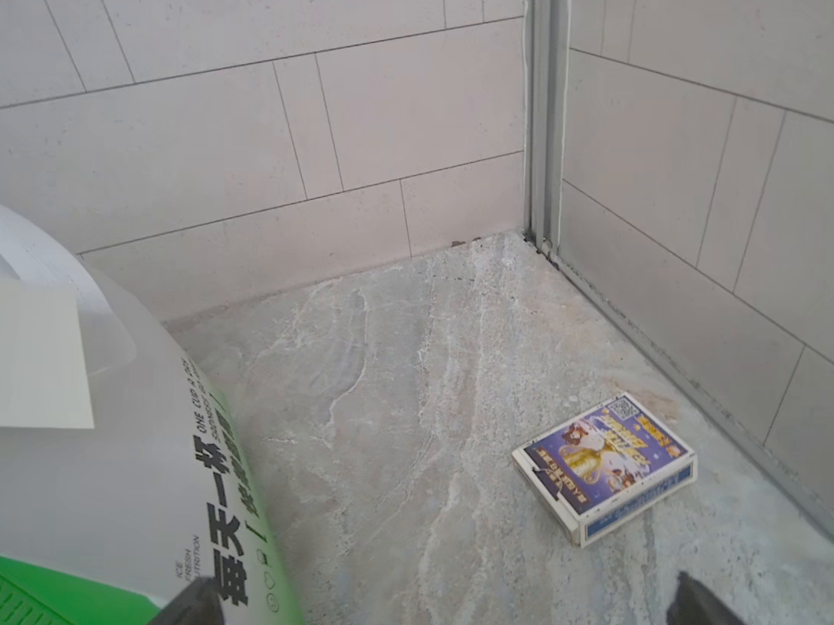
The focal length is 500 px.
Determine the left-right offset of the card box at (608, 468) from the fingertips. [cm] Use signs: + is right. +9.6
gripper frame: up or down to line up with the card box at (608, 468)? down
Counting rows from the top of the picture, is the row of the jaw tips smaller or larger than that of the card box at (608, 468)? larger
